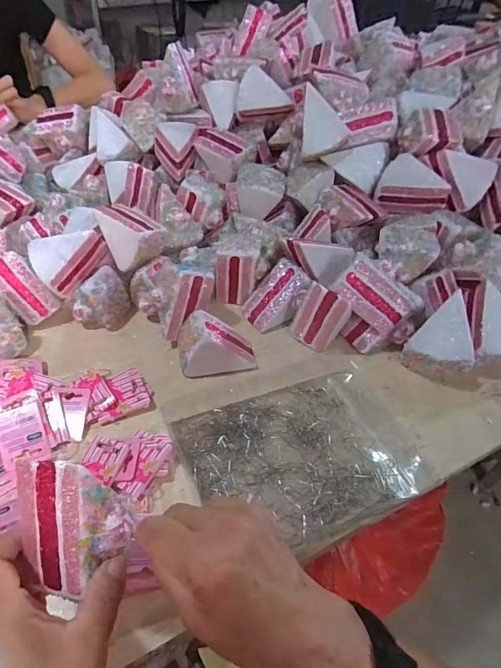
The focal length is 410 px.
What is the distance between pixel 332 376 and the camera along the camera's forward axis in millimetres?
512

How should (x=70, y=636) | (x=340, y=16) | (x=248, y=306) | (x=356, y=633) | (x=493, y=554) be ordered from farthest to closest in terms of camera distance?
(x=493, y=554) → (x=340, y=16) → (x=248, y=306) → (x=356, y=633) → (x=70, y=636)

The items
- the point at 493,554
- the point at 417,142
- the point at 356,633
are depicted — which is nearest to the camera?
the point at 356,633

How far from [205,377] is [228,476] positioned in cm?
13.3

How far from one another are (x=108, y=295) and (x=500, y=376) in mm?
512

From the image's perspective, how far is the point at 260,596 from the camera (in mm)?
191

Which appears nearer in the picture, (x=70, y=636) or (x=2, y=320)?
(x=70, y=636)

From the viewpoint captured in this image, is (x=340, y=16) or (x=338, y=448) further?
(x=340, y=16)

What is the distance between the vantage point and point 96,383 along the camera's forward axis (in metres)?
0.45

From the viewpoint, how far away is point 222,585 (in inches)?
7.24

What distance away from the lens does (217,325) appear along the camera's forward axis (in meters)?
0.49

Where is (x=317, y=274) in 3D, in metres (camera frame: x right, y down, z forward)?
(0.082, -0.073, 0.552)

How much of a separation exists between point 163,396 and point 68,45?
1209mm

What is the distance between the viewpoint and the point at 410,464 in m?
0.43

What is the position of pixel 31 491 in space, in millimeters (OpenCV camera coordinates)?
(-134, 97, 227)

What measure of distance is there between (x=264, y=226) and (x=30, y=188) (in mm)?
422

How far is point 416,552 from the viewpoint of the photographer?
1156 mm

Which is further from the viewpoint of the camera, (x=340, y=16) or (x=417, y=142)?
(x=340, y=16)

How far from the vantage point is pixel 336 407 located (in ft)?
1.57

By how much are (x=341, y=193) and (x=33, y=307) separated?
1.533 ft

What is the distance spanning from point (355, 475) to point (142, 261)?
36.3 centimetres

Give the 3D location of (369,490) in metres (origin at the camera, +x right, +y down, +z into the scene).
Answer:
(0.116, 0.158, 0.413)

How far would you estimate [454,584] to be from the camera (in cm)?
141.9
